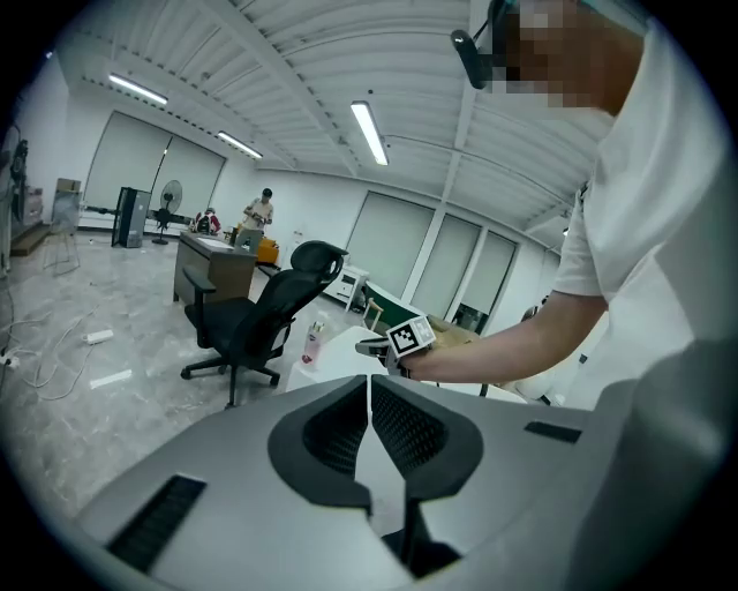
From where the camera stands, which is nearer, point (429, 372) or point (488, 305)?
point (429, 372)

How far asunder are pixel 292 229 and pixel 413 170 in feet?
10.22

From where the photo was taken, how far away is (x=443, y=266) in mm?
3335

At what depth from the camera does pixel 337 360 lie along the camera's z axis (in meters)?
0.80

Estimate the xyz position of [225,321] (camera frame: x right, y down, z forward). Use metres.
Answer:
(-0.817, 0.158, 0.826)

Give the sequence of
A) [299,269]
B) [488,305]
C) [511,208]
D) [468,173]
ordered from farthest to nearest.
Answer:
[488,305] → [511,208] → [468,173] → [299,269]

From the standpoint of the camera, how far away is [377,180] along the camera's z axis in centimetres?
327.0

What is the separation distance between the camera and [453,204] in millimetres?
3110

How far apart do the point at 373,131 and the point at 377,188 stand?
6.322ft

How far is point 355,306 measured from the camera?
11.452 ft

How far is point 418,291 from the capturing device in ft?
11.54

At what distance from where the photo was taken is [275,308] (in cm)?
70.9

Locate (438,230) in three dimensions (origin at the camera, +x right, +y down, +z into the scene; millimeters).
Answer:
(1401, -1271, 3235)

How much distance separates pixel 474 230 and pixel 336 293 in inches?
120.58

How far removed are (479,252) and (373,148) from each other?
2.63 m

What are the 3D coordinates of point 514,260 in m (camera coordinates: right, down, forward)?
(2.919, -0.670, 2.855)

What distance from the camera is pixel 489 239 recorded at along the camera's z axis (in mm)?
3023

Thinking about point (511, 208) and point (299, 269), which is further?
point (511, 208)

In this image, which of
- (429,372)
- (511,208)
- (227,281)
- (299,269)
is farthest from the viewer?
(511,208)

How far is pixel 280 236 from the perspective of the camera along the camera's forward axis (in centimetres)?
417.8

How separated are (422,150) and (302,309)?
9.939 feet

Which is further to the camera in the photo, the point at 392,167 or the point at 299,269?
the point at 392,167

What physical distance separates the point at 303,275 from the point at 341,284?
262.6 cm
